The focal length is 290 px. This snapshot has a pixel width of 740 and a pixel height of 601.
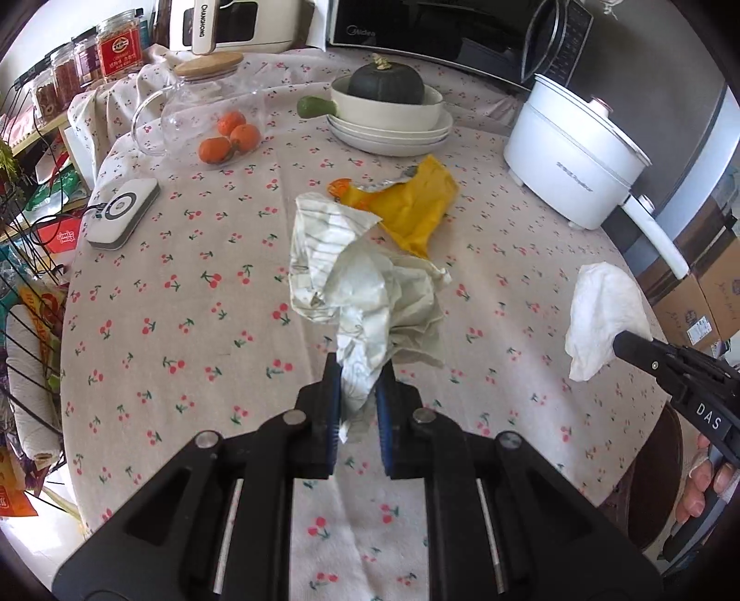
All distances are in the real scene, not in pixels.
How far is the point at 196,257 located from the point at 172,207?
0.08 metres

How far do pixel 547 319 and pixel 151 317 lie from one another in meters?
0.34

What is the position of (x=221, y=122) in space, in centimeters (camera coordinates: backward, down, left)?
(-26.5, -20.0, 16.2)

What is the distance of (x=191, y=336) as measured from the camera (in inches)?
6.93

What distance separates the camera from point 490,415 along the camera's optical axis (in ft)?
0.59

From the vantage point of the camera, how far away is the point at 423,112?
0.28 m

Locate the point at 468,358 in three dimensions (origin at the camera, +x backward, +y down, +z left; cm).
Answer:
(-20.2, 5.2, -8.4)

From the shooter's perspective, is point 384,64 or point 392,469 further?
point 384,64

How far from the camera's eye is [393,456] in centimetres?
6.5

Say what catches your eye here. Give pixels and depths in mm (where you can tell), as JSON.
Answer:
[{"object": "dark squash", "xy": [385, 83], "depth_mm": 271}, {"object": "yellow snack wrapper", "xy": [411, 208], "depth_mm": 231}, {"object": "glass jug", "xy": [208, 115]}, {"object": "crumpled pale green paper", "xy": [361, 282], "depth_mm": 93}]

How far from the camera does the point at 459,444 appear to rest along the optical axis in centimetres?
6.3

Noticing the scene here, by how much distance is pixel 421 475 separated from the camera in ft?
0.21

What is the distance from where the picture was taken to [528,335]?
0.674ft

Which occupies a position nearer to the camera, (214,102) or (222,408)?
(222,408)

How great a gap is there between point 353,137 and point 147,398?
330 millimetres

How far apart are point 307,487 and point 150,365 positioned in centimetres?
13.5

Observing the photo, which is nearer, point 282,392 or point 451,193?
point 282,392

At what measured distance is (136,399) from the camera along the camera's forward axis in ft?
0.46
